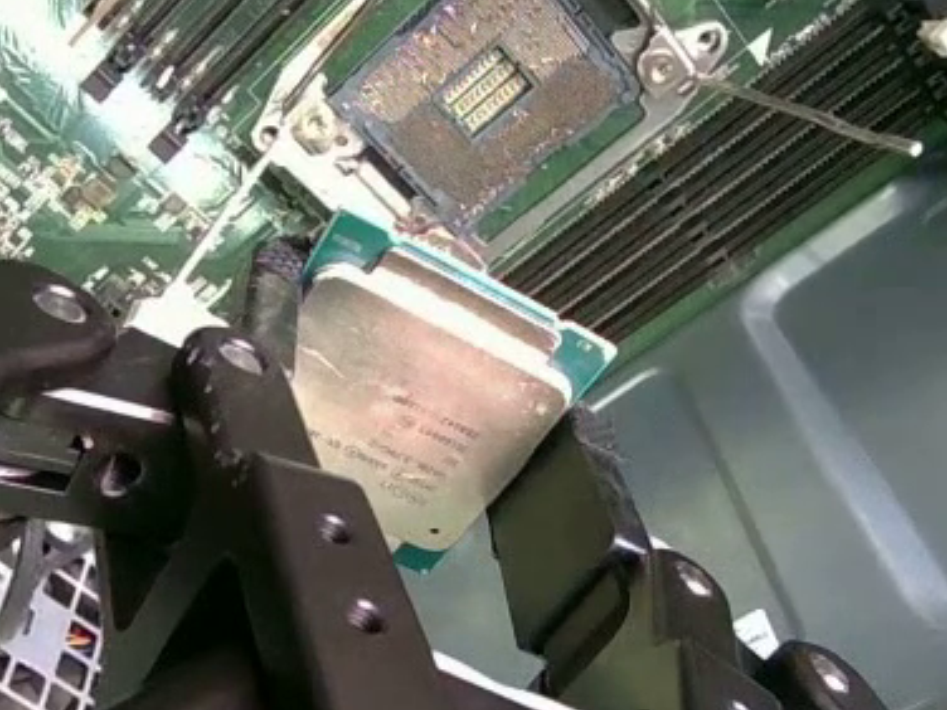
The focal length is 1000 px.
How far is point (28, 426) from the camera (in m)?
0.106
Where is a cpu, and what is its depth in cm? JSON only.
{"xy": [429, 394], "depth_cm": 14.7}
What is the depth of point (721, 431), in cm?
25.1
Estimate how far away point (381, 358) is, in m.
0.145
